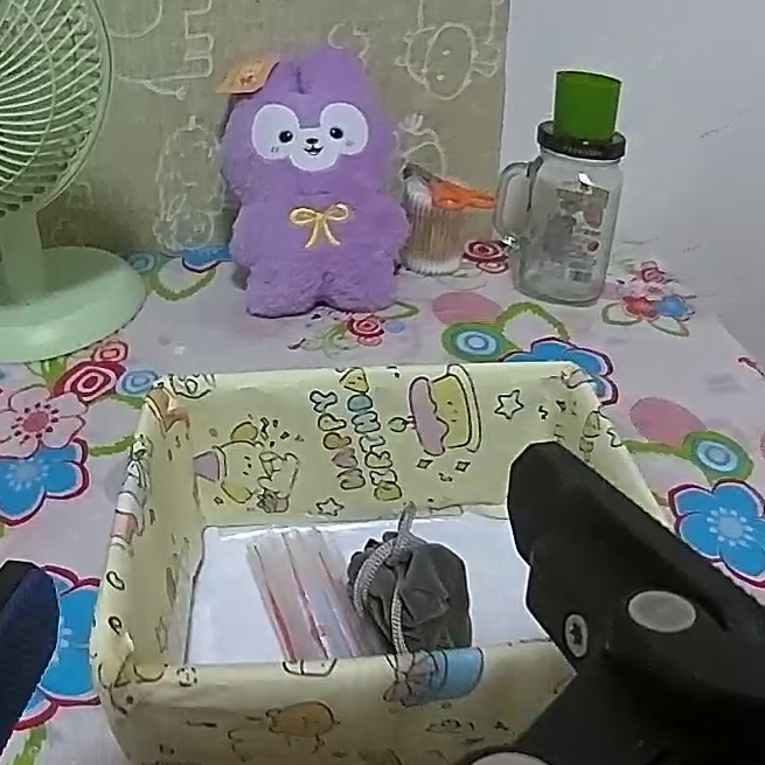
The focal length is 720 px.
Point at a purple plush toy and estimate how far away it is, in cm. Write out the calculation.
Position in the image: (311, 197)
Opposite edges: (230, 191), (398, 172)
Size in the image = sqrt((398 - 230)**2 + (191 - 172)**2) = 169 px
Actual size ~ 13.4 cm
Depth = focal length * actual size / size in the image = 720 * 13.4 / 169 = 57.1 cm
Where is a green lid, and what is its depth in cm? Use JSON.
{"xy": [589, 108], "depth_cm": 49.1}
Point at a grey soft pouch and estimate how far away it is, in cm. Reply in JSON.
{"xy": [416, 595], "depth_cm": 25.9}
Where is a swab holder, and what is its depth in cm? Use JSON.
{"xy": [439, 233], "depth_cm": 59.5}
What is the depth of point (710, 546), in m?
0.346
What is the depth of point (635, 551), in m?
0.077
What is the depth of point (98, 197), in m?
0.632
